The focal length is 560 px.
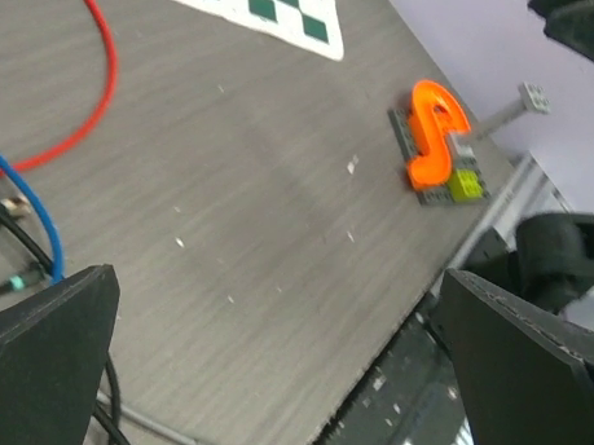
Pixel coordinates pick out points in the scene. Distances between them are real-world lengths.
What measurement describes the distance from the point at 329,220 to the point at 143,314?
0.219m

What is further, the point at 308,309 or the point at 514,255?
the point at 514,255

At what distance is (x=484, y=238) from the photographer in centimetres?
69.5

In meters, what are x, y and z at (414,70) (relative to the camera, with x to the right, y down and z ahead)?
(0.161, -0.209, 0.764)

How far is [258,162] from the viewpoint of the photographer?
0.536m

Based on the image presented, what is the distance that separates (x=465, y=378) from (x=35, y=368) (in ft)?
0.302

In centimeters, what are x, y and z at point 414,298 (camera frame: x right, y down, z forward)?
(12.3, 7.9, 58.7)

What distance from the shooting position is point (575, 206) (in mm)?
855

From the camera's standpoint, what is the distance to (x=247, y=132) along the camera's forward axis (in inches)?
21.39

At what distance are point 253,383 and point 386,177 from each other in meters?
0.298

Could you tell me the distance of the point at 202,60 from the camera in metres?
0.546

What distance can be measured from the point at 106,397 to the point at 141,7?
0.361 m

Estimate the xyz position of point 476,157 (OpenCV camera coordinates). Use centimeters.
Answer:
(24.6, -9.0, 76.8)

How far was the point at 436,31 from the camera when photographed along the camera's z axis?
81.8 centimetres

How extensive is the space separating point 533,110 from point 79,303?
0.592 meters

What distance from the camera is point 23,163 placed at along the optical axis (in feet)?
1.318

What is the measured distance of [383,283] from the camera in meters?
0.569

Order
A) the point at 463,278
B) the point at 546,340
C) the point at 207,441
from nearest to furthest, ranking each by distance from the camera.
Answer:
the point at 546,340 < the point at 463,278 < the point at 207,441

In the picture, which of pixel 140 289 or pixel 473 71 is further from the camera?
pixel 473 71

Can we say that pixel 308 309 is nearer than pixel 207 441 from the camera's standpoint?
No

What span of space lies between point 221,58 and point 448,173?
0.292m

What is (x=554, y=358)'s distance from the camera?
8.7 cm

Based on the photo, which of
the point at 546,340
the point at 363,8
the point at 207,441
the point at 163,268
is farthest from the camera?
the point at 363,8
